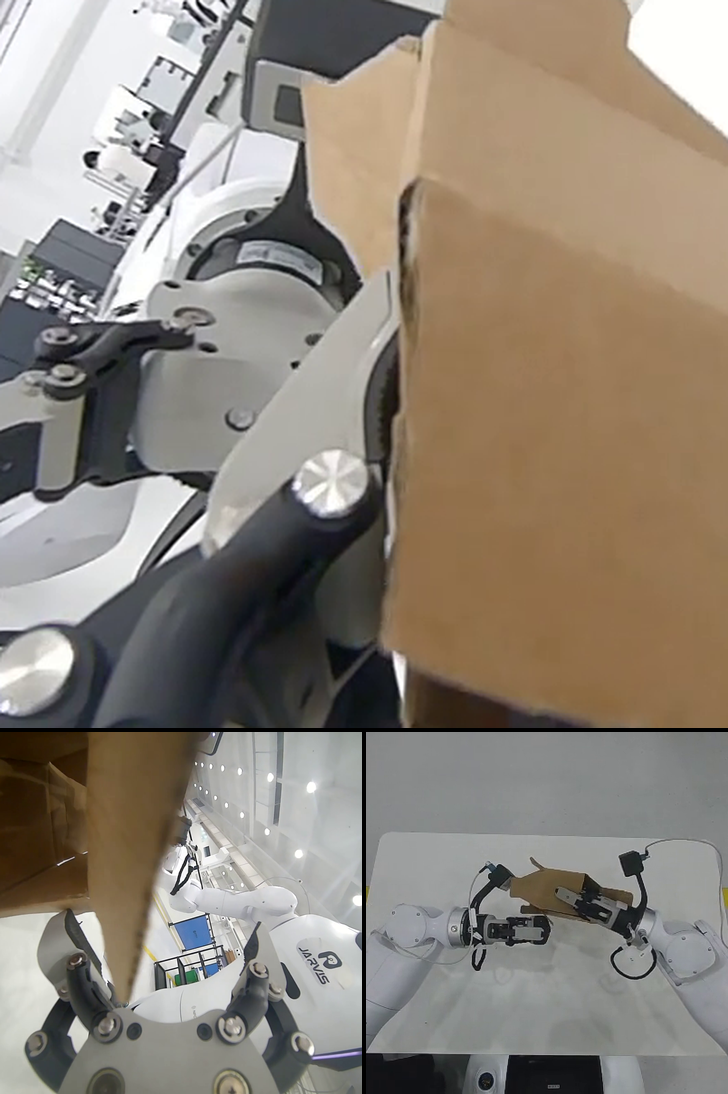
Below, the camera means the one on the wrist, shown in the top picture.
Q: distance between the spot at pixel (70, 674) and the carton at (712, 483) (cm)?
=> 6.0 centimeters
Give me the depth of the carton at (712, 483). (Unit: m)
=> 0.069 meters
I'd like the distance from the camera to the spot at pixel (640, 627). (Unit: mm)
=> 64 millimeters
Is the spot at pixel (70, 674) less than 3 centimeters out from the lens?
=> no
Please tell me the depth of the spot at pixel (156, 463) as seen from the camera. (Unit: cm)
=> 23.2 centimeters
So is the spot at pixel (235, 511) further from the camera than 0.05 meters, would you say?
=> yes
